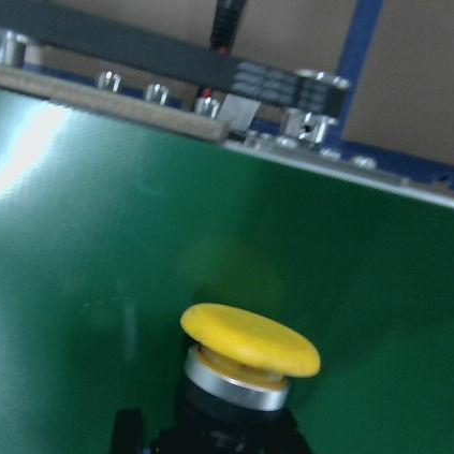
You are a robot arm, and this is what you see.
**Question:** Could you tell me how long the yellow button at (x=249, y=338) is in the real world? Tell me briefly.
**Answer:** About 4.1 cm, I think.

